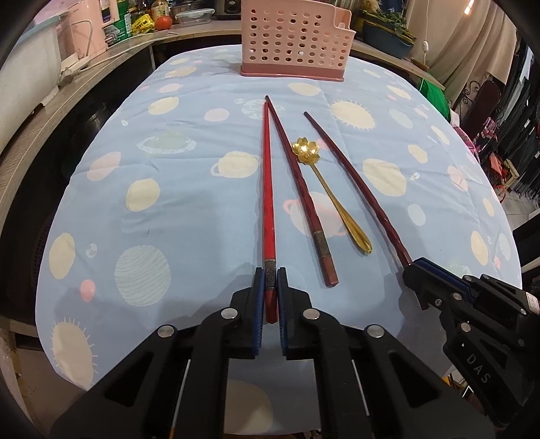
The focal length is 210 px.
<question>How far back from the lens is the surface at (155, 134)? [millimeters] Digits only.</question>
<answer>195</answer>
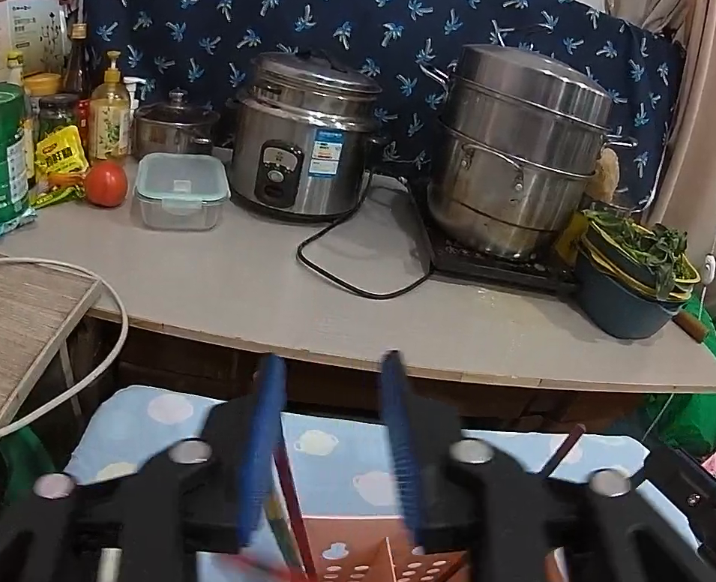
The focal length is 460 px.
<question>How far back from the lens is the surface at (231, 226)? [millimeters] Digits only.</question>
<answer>725</answer>
